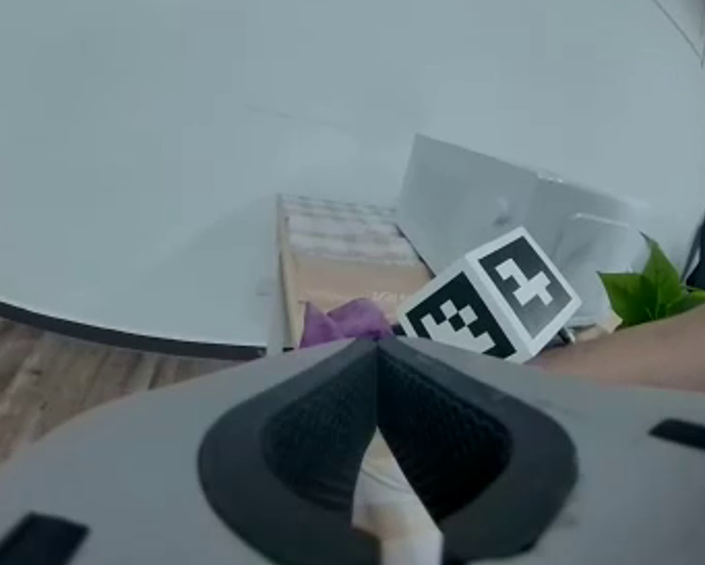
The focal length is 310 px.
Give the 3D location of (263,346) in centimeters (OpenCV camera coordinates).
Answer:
(-35.3, 26.5, 127.8)

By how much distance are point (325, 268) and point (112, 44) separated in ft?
2.900

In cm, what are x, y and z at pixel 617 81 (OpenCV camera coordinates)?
(131.5, -88.5, 101.0)

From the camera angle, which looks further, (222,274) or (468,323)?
(222,274)

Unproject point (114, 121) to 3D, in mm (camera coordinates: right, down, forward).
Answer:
(-715, -423, 712)

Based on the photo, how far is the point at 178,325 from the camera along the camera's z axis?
1.142 metres

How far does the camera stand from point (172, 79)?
692 mm

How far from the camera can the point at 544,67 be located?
35.47 inches

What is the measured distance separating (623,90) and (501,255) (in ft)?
5.844

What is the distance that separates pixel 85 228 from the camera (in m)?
0.864

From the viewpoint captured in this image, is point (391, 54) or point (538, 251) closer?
point (538, 251)

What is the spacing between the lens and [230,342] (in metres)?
1.232

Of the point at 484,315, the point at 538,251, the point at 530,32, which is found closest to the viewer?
the point at 484,315

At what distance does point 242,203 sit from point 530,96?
45.29 inches

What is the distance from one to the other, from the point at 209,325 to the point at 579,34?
1.941 m

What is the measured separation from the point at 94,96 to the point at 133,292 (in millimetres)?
670

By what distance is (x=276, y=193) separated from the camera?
0.950 meters

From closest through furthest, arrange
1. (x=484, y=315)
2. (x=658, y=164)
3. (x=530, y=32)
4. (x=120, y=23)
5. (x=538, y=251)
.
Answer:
1. (x=484, y=315)
2. (x=538, y=251)
3. (x=120, y=23)
4. (x=530, y=32)
5. (x=658, y=164)

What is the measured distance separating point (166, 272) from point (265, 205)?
426 millimetres

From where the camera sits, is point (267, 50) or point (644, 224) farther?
point (267, 50)

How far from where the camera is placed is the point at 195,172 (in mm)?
857

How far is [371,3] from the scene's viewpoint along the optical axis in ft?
2.230

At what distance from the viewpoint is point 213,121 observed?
78.6 cm
